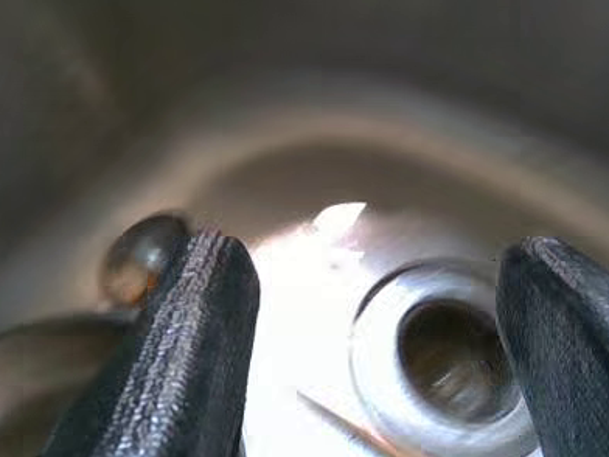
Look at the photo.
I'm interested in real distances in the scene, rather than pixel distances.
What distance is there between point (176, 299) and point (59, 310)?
About 0.233 m, straight-line.
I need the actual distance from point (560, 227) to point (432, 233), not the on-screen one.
Somewhere around 0.070 m.
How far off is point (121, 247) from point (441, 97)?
approx 0.191 m
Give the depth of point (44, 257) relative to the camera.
The camera is 0.288 m from point (44, 257).
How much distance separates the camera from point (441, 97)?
Estimated at 0.353 m.
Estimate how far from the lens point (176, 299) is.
It's 0.077 m away.
